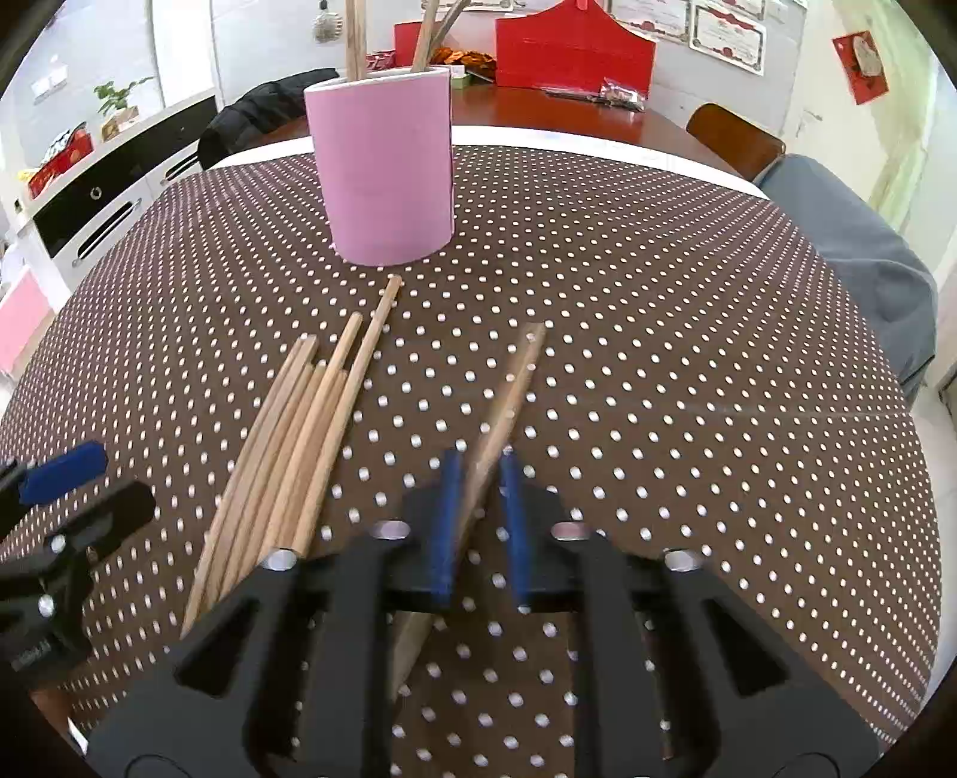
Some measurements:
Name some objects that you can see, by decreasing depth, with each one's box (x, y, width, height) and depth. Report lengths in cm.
brown wooden chair: [686, 104, 99, 77], 54.1 cm
pink cup: [304, 68, 150, 198], 14.9 cm

